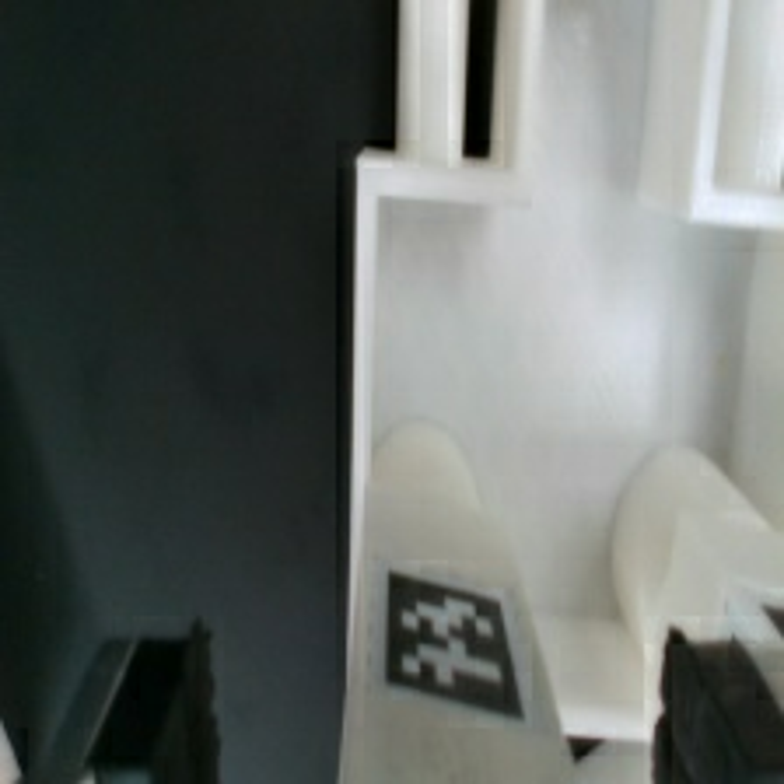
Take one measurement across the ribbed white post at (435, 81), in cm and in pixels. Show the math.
Real span ≈ 1.4 cm
Edges: (401, 80), (464, 82)
Span in the image = √((464 - 401)² + (82 - 80)²) = 63 px
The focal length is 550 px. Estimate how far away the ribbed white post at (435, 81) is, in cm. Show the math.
Depth = focal length · real span / span in the image = 550 · 1.4 / 63 = 12.2 cm
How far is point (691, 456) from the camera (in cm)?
14.4
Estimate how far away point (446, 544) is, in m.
0.108
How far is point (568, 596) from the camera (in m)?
0.155
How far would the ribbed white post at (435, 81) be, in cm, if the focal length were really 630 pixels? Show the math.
Depth = focal length · real span / span in the image = 630 · 1.4 / 63 = 14.0 cm
